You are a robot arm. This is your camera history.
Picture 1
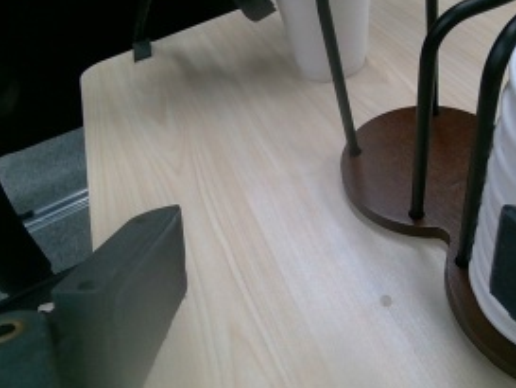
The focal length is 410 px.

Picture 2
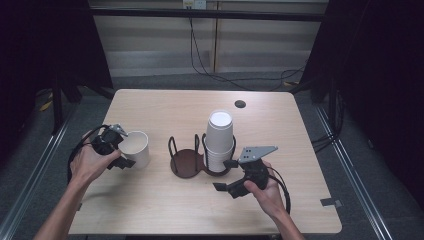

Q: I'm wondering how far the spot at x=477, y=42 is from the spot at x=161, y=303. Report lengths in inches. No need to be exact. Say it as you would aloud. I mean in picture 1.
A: Fourteen inches
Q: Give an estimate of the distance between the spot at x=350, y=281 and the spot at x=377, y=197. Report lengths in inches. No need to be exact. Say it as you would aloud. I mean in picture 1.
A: Two inches
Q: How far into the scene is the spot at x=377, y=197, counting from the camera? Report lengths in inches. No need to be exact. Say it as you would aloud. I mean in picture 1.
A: Nine inches
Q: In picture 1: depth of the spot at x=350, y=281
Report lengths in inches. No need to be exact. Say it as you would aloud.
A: Nine inches
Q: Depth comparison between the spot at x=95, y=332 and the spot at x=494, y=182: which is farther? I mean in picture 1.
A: The spot at x=494, y=182
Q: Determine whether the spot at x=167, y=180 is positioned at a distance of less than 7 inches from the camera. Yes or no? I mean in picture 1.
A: No
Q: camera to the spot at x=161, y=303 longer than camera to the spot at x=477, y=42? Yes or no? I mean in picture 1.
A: No
